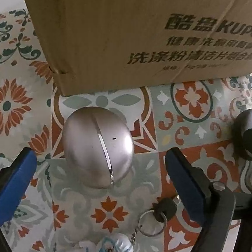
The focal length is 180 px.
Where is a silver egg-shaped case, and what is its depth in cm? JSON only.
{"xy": [98, 147], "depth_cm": 11.9}
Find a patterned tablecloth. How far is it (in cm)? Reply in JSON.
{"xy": [6, 104], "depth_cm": 15.9}
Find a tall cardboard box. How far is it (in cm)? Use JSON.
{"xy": [146, 4], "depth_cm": 7.1}
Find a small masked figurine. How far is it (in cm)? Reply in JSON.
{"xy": [111, 250], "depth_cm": 9.4}
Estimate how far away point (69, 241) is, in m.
0.115
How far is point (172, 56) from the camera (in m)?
0.116
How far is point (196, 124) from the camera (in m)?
0.155
